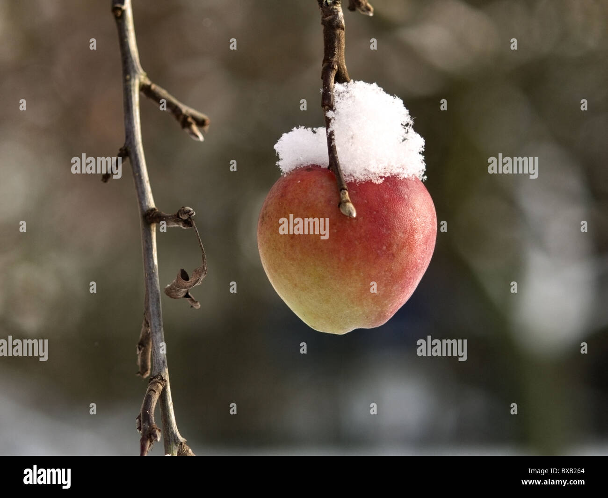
- the snow seen at (x=359, y=137) length: 5.6cm
- range to the snow seen at (x=359, y=137): 34.8cm
